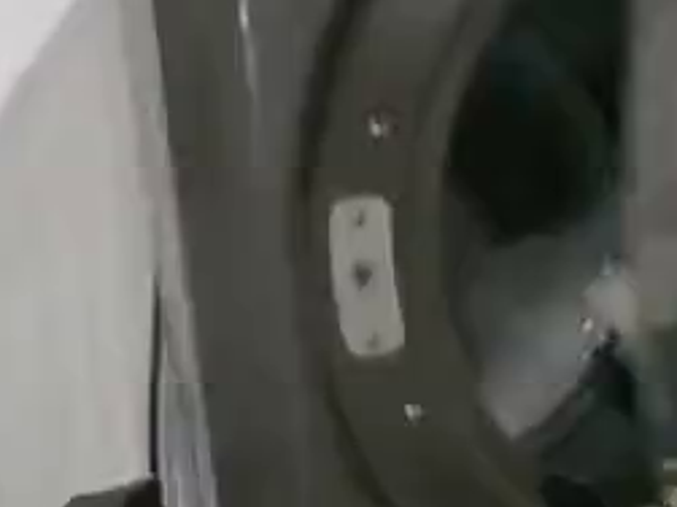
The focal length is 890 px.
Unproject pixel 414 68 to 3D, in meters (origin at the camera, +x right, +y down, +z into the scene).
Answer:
(0.040, -0.097, 0.474)

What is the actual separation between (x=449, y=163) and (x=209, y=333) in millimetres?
161

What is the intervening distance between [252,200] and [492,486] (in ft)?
0.684

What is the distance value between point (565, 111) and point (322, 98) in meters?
0.174

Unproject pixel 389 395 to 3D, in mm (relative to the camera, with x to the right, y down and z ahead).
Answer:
(28, 77, 485)

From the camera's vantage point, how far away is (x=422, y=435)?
490mm

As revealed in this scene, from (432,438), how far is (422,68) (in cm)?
20.0

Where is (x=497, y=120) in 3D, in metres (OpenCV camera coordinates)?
(0.092, -0.077, 0.521)

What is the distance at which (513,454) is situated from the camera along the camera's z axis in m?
0.504

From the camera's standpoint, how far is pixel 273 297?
465mm

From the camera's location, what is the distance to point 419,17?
471mm

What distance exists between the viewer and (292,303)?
467 mm

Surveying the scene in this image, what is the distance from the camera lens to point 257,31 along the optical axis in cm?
45.0

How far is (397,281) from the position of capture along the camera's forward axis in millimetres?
483

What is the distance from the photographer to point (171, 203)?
48.7 cm

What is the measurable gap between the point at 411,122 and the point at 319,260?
0.088 metres

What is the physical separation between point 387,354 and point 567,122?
193 mm

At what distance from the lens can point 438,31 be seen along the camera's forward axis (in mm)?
475
